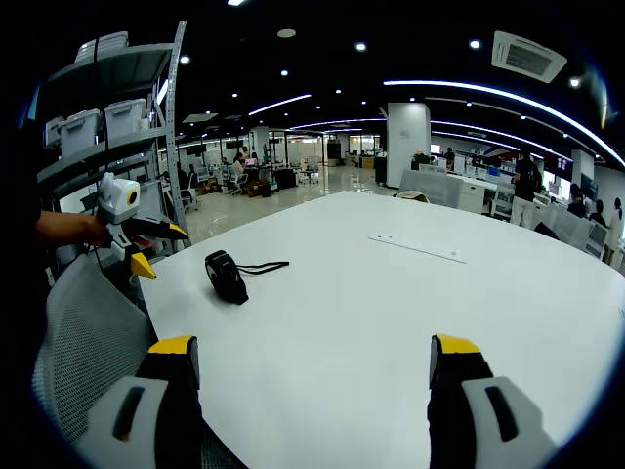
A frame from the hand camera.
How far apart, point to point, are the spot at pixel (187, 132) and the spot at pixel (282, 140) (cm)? Best guess: 321.9 cm.
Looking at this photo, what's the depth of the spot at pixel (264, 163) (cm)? Somewhere near 550.6 cm.
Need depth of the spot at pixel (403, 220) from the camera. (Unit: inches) I'd estimate 29.6 in.
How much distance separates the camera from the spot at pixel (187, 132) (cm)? The spot at pixel (187, 132) sits about 503.3 cm away.
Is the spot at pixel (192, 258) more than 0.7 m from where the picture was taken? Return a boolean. False
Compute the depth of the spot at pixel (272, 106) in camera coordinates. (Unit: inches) The depth is 193.8 in.
